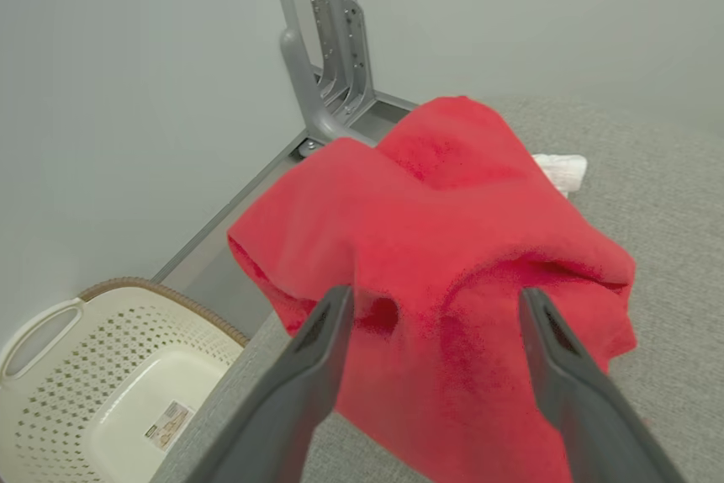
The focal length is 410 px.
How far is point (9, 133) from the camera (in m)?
0.360
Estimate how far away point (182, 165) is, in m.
0.538
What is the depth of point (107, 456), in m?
0.532
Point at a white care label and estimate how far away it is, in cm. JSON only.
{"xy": [166, 427], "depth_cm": 55.0}
